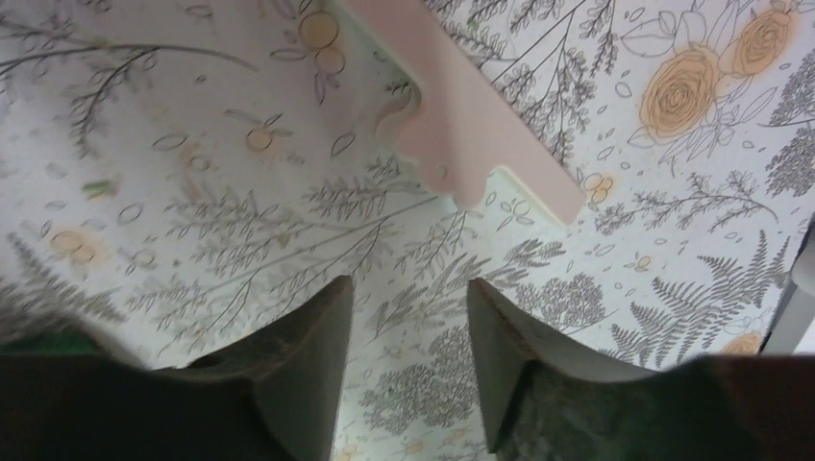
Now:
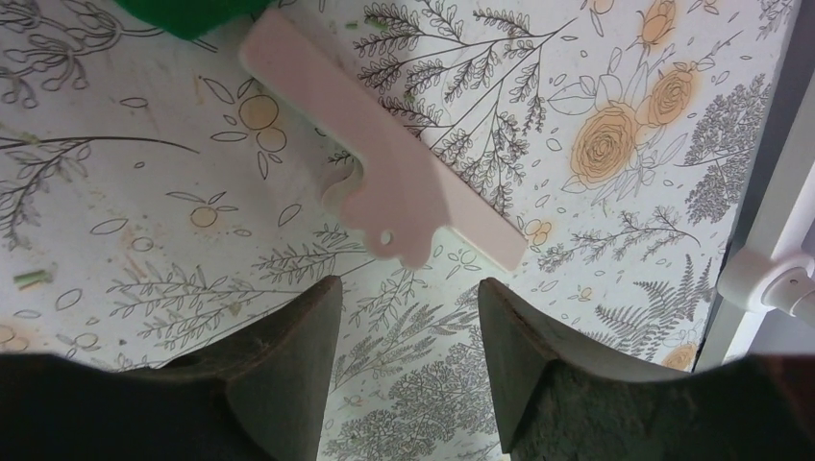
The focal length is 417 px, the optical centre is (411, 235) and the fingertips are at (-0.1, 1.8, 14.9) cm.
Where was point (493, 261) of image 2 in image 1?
[549, 214]
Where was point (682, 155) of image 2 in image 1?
[768, 113]
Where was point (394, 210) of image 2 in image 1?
[449, 146]
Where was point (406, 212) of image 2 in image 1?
[461, 150]
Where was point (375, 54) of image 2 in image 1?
out of view
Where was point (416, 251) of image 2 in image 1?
[469, 194]
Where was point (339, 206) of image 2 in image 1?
[394, 137]
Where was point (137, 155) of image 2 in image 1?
[200, 68]
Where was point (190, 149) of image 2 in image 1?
[250, 65]
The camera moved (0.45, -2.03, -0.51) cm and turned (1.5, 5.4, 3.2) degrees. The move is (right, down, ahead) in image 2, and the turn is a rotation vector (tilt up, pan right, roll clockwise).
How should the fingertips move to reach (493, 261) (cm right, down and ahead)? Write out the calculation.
Same point in image 1: (549, 214)
Lens distortion: small
Corrected for the turn = (549, 214) rotated by (-1.5, -5.4, -3.2) degrees = (505, 219)
Shift in y = 219 - 261 = -42 px
Pixels from centre = 219 - 235 = -16 px
Depth = (focal length * move down - pixels from centre * move ahead) / shift = (417 * (-2.03) - (-16) * (-0.51)) / (-42) = (-846.51 - 8.16) / (-42) = -854.67 / (-42) = 20.3 cm
Right of the camera = (x - centre x) * depth / focal length = (493 - 411) * 20.3 / 417 = 4.0 cm
Down from the camera = (y - centre y) * depth / focal length = (261 - 235) * 20.3 / 417 = 1.3 cm
From the fingertips = (right, down, depth) - fingertips = (4.0, 1.3, 20.3) - (-0.1, 1.8, 14.9) = (4.1, -0.5, 5.4) cm
Between the fingers? no
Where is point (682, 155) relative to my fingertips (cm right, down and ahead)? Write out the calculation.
Same point in image 1: (768, 113)
Lens distortion: small
Corrected for the turn = (768, 113) rotated by (-1.5, -5.4, -3.2) degrees = (696, 116)
Shift in y = 116 - 155 = -39 px
Pixels from centre = 116 - 235 = -119 px
Depth = (focal length * move down - pixels from centre * move ahead) / shift = (417 * (-2.03) - (-119) * (-0.51)) / (-39) = (-846.51 - 60.69) / (-39) = -907.2 / (-39) = 23.3 cm
Right of the camera ~ 15.4 cm
Down from the camera ~ -4.5 cm
From the fingertips = (right, down, depth) - fingertips = (15.4, -4.5, 23.3) - (-0.1, 1.8, 14.9) = (15.5, -6.3, 8.4) cm
Between the fingers? no
